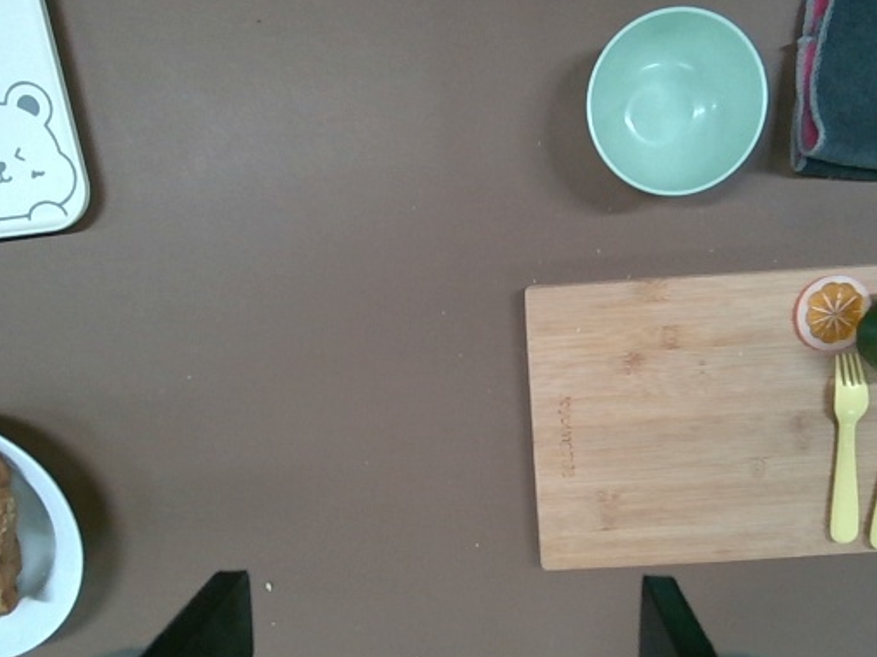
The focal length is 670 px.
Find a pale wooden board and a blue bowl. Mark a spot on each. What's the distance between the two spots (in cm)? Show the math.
Pale wooden board: pixel (682, 406), depth ≈ 52.2 cm
Blue bowl: pixel (677, 88), depth ≈ 47.3 cm
Difference across the image ≈ 23.1 cm
Depth difference = 52.2 - 47.3 = 4.9 cm
Straight-line distance = sqrt(difference across the image^2 + depth difference^2) = sqrt(23.1^2 + 4.9^2) = 23.6 cm
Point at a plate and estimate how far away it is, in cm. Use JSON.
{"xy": [49, 580], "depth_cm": 56.0}
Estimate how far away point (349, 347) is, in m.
0.535
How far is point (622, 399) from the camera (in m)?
0.522
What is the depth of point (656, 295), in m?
0.506
